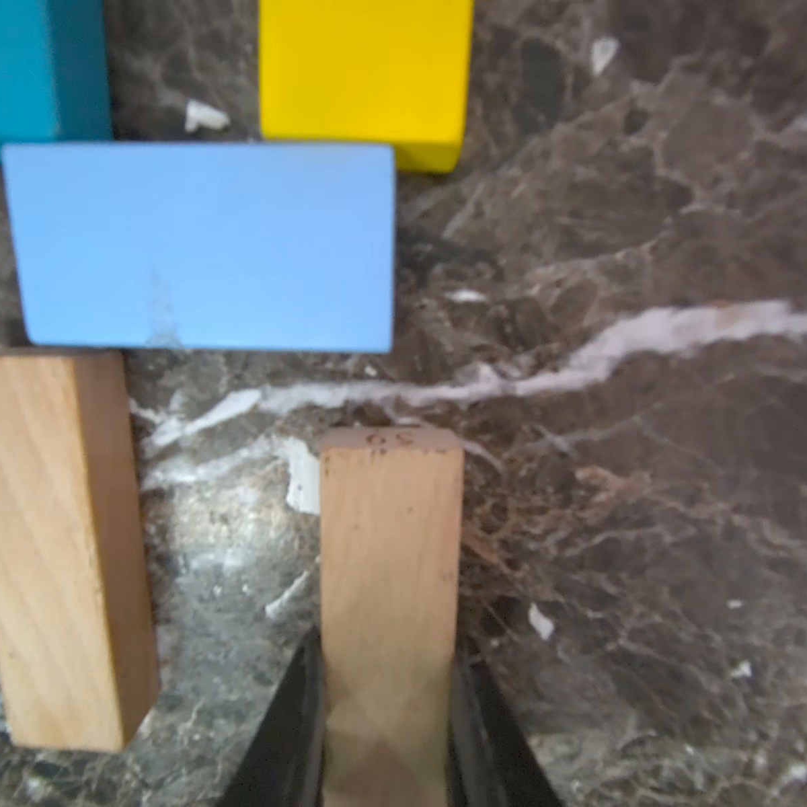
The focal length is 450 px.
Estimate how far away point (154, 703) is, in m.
0.103
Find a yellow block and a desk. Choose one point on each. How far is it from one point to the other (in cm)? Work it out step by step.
Yellow block: pixel (365, 69), depth ~ 6.4 cm
Desk: pixel (722, 489), depth ~ 8.9 cm
Offset in the image plane ~ 9.2 cm
Depth offset = 8.9 - 6.4 = 2.5 cm
Straight-line distance = sqrt(offset in the image plane**2 + depth offset**2) = sqrt(9.2**2 + 2.5**2) = 9.5 cm
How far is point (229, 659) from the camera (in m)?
0.103
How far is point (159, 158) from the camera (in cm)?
6.9
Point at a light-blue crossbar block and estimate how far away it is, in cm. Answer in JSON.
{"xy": [205, 245], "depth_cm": 7.1}
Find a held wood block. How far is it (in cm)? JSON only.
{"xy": [390, 531], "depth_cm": 7.8}
